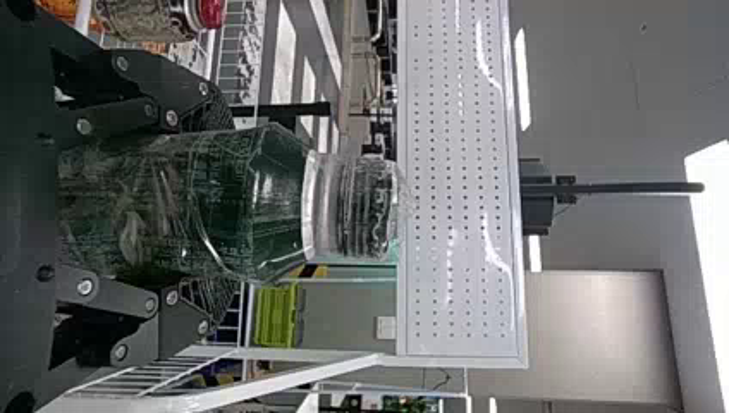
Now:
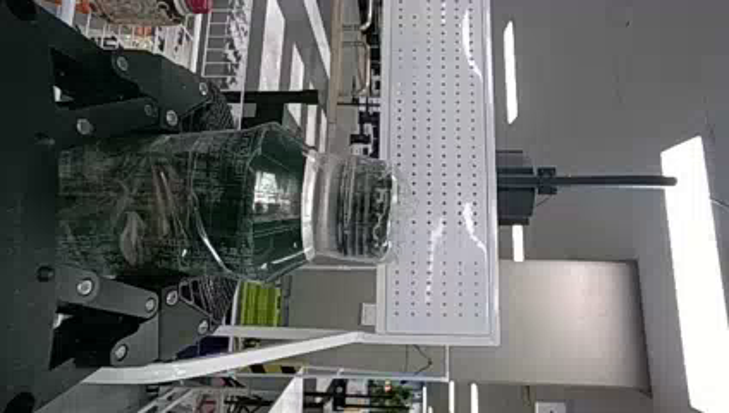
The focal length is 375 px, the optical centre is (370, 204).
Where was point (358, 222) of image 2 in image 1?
moved
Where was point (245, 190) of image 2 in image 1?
moved
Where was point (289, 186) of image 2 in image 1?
moved
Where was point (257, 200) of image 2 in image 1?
moved
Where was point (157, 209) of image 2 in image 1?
moved
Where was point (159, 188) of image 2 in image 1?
moved
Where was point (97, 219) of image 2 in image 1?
moved
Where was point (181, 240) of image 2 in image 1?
moved
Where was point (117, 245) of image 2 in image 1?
moved
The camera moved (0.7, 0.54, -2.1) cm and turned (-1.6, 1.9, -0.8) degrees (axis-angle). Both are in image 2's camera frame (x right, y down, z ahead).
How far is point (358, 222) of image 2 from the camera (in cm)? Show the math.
Match in image 1: it moved, so can't triangulate
Estimated depth: about 11.9 cm
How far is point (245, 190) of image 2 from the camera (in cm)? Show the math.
Match in image 1: it moved, so can't triangulate
Estimated depth: about 11.0 cm
